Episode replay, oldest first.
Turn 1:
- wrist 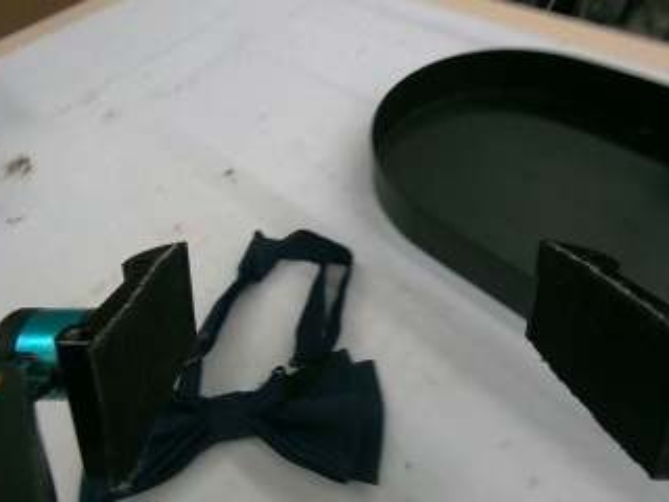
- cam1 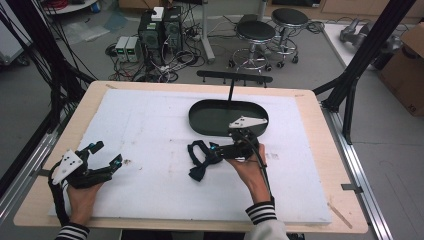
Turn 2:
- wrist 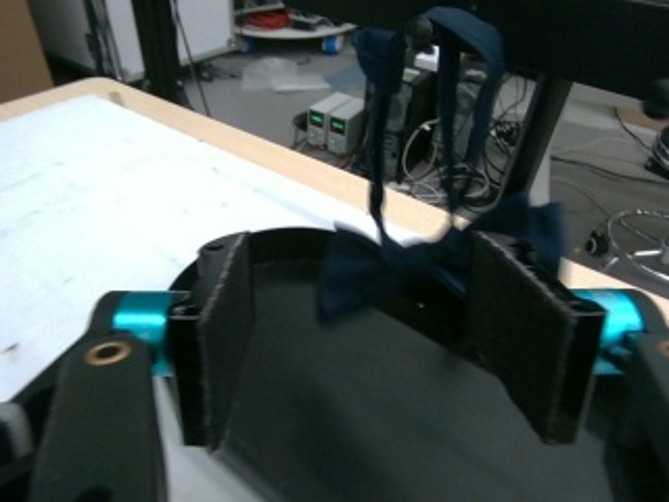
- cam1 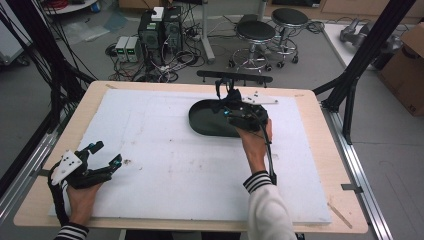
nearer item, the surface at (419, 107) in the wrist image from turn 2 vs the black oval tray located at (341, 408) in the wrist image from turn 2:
the black oval tray located at (341, 408) in the wrist image from turn 2
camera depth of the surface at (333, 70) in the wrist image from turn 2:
256.6 cm
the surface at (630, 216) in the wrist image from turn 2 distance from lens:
169.1 cm
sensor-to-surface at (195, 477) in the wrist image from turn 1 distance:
17.6 cm
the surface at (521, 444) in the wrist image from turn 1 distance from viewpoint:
17.6 cm
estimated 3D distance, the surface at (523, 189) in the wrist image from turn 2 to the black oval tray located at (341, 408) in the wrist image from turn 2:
14.0 cm
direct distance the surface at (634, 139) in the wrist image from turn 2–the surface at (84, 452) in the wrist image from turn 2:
266.5 cm
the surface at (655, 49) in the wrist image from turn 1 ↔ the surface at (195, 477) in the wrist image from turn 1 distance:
40.8 cm
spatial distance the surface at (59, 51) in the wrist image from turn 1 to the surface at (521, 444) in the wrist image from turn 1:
48.0 cm
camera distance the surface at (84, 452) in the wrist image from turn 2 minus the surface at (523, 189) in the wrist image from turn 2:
-14.8 cm
